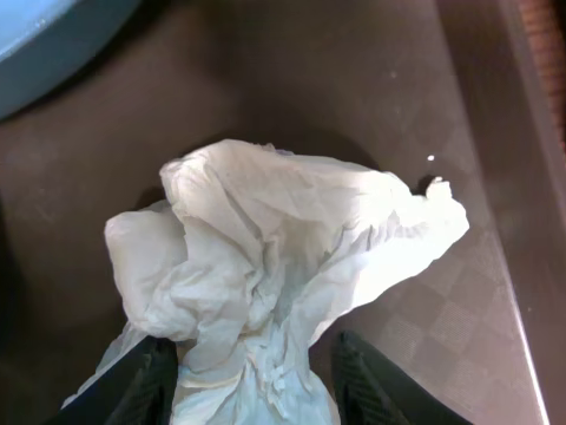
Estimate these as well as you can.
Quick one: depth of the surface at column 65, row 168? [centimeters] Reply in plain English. Around 11.0 centimetres.
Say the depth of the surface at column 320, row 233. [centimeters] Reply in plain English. About 10.1 centimetres from the camera.
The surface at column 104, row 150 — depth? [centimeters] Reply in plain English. Approximately 11.2 centimetres.
